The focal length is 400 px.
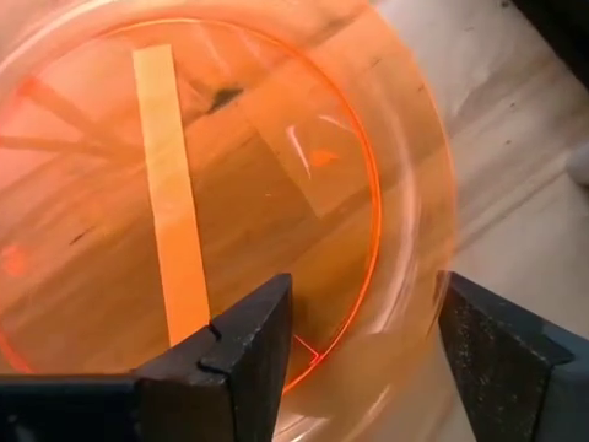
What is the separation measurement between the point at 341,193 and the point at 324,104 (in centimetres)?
2.8

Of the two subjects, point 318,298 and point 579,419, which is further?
point 318,298

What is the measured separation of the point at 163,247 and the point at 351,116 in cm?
6.8

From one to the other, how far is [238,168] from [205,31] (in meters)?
0.046

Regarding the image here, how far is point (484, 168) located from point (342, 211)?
0.044 metres

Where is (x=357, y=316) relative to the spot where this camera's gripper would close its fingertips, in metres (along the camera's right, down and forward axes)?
(-0.002, 0.009, 0.005)

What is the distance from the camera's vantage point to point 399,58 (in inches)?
4.80

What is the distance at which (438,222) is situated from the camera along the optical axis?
114mm

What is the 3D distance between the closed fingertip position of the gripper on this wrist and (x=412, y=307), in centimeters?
1.6

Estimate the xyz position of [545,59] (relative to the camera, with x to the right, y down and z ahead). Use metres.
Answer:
(0.079, -0.051, 0.118)

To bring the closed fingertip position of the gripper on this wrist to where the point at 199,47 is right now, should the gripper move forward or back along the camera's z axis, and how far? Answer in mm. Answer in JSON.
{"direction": "forward", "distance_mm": 20}

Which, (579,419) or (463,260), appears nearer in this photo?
(579,419)

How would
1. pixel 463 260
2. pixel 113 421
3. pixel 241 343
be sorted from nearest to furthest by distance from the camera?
pixel 113 421 < pixel 241 343 < pixel 463 260

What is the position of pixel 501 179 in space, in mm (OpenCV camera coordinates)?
(62, -12, 114)

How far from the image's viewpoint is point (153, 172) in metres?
0.123

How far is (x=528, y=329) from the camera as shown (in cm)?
6.8

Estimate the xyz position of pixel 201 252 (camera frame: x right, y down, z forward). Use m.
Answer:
(-0.027, 0.009, 0.119)

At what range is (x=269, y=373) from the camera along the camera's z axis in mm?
80

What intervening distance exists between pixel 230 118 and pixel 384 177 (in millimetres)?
50

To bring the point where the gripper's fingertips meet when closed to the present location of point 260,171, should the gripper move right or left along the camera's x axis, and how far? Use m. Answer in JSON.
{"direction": "left", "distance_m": 0.030}

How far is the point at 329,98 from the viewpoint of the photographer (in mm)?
122

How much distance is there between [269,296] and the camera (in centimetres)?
8.8

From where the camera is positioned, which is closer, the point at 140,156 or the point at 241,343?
the point at 241,343

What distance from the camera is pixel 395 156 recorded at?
118mm

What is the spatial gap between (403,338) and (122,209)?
3.57 inches

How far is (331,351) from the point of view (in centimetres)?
11.2

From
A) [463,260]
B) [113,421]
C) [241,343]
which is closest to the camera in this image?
[113,421]
